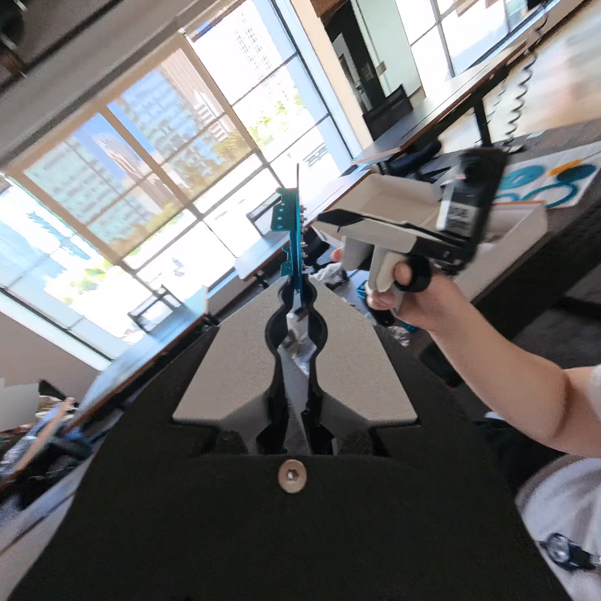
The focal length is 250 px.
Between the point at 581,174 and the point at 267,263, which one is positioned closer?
the point at 581,174

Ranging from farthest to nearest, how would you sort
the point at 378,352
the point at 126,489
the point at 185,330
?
the point at 185,330 > the point at 378,352 > the point at 126,489

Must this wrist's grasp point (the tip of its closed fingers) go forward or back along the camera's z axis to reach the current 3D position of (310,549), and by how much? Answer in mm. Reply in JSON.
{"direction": "back", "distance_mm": 112}

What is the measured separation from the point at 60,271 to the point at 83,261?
11.88 inches

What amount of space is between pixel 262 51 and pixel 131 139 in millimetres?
1981

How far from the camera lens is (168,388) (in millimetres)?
73

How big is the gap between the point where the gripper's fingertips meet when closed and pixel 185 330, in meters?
1.741

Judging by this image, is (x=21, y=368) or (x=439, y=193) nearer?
(x=439, y=193)

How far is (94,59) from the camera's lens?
253.1 cm

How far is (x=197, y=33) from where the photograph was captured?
9.230ft

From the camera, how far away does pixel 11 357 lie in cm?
309.0

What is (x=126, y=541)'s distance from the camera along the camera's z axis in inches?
1.67

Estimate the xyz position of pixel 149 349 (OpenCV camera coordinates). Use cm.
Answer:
(-112.8, 36.8, 188.0)

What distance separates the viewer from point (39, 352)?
3.182 metres

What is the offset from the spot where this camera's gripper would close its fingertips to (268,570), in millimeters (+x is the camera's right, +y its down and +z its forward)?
(-4, 56, -113)

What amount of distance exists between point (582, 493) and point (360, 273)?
2.612ft

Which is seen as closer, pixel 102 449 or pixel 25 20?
pixel 102 449

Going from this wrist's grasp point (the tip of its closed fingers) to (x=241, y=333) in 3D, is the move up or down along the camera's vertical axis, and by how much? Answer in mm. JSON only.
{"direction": "down", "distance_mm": 26}

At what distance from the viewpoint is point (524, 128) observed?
250.8 centimetres

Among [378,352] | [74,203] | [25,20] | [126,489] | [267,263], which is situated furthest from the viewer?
[74,203]

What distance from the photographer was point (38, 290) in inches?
128.61

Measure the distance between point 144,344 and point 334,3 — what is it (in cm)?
396.5

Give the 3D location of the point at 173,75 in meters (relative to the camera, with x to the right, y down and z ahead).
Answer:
(-1.506, -2.665, 2.992)

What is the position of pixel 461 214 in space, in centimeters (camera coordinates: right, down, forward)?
(16.7, -9.0, 26.2)

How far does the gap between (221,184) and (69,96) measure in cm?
164.0

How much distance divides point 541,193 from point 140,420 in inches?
41.65

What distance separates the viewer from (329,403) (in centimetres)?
6.9
